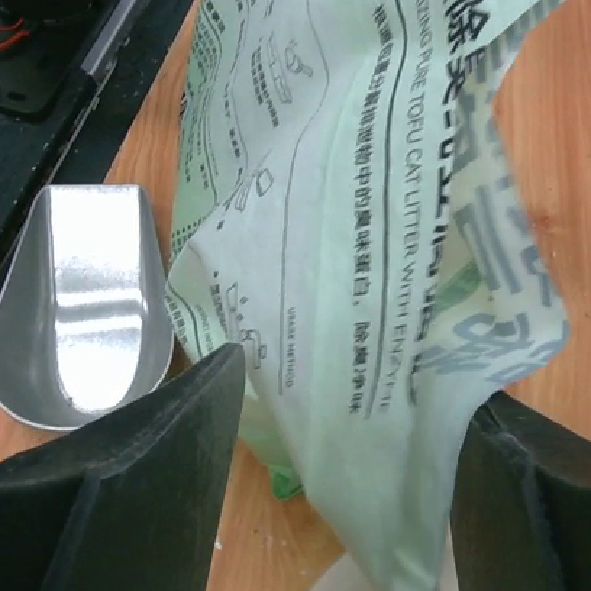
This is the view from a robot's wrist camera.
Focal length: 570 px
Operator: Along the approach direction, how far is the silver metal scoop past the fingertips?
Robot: 8.8 cm
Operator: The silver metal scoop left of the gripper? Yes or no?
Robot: Yes
